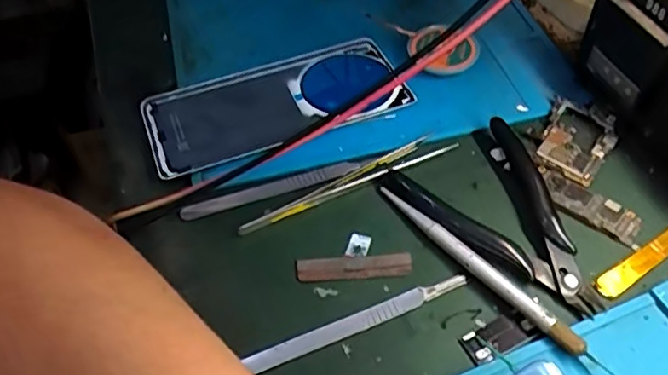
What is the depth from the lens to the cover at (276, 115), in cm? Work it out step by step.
Opposite edges: (148, 142), (392, 67)
Actual span across the view ≈ 16.3 cm
Span in the image = √((392 − 148)² + (142 − 67)²) = 255 px
Focal length ≈ 600 px
Depth = focal length × actual span ÷ span in the image = 600 × 16.3 ÷ 255 = 38.4 cm
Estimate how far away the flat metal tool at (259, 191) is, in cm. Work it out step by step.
Opposite edges: (179, 215), (361, 163)
Actual span across the view ≈ 10.7 cm
Span in the image = √((361 − 179)² + (215 − 163)²) = 189 px
Depth = focal length × actual span ÷ span in the image = 600 × 10.7 ÷ 189 = 34.0 cm
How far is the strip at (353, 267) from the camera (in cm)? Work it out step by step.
Opposite edges: (295, 271), (411, 264)
Actual span across the view ≈ 5.9 cm
Span in the image = √((411 − 295)² + (271 − 264)²) = 116 px
Depth = focal length × actual span ÷ span in the image = 600 × 5.9 ÷ 116 = 30.5 cm
